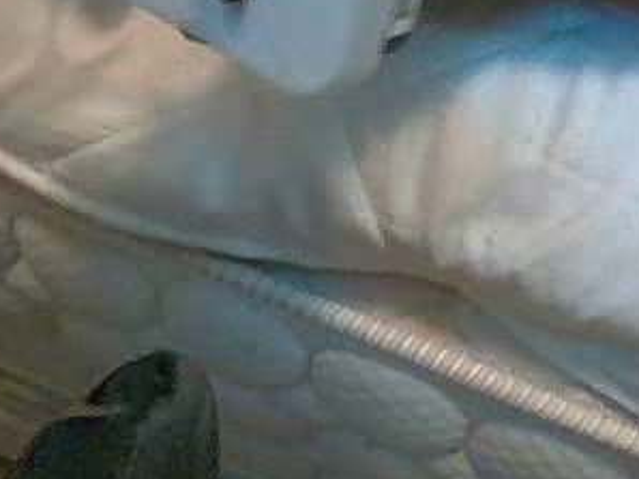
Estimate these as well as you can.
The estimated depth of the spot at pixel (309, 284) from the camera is 31.0 cm.
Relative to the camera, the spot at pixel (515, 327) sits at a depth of 27.0 cm.
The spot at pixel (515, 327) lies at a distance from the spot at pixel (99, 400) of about 20.5 cm.
